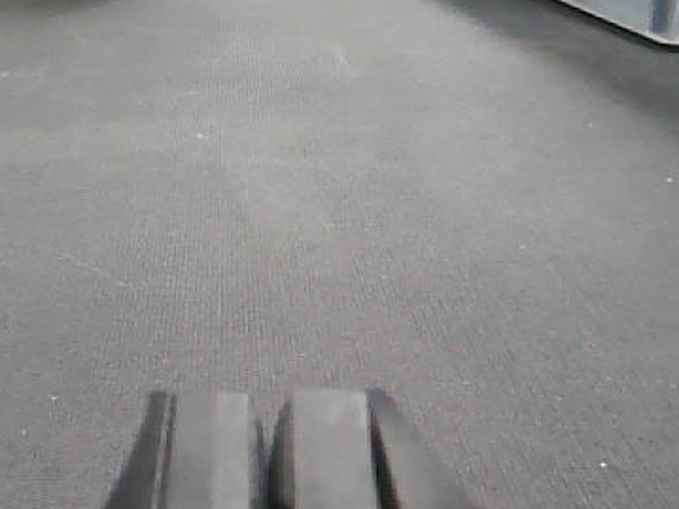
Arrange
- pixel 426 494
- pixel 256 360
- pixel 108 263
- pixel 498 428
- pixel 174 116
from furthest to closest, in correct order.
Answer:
pixel 174 116
pixel 108 263
pixel 256 360
pixel 498 428
pixel 426 494

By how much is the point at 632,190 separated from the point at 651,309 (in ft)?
0.46

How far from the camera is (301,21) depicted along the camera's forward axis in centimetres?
92.8

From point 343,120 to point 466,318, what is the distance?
0.27 m

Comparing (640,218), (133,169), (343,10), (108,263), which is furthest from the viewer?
(343,10)

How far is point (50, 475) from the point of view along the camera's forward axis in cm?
32.7

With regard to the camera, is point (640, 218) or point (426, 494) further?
point (640, 218)

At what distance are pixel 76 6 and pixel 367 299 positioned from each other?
26.75 inches

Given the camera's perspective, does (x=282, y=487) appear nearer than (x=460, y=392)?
Yes

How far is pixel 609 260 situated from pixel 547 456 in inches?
6.49

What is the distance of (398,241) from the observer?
498 mm

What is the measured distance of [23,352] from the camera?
1.298 feet

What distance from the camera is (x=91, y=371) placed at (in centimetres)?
38.4

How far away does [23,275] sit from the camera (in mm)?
456

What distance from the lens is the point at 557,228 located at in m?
0.52

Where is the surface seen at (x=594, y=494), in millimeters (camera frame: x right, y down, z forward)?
(85, 81, 331)

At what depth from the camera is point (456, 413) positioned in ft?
1.21

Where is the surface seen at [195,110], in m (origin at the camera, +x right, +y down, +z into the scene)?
(-0.107, -0.107, 0.684)

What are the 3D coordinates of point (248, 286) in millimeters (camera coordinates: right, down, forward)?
(-44, 16, 449)

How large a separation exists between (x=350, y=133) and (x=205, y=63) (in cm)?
21.3

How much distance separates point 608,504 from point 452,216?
0.23 metres

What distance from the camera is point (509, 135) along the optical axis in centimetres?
64.2

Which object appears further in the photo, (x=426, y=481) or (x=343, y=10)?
(x=343, y=10)
